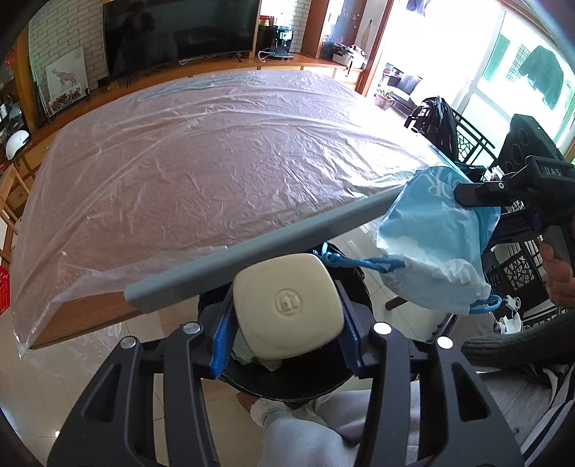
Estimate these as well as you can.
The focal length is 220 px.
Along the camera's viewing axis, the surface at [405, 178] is 26.1 centimeters out.
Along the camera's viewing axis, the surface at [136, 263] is 13.7 centimeters out.
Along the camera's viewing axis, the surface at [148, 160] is 20.6 centimeters out.
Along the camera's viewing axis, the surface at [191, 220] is 17.4 centimeters out.
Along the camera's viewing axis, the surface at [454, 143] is 145.6 centimeters out.
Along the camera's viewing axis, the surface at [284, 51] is 155.5 centimeters out.
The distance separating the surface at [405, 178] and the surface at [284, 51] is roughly 211.2 centimeters.
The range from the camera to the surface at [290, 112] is 30.6 centimeters.
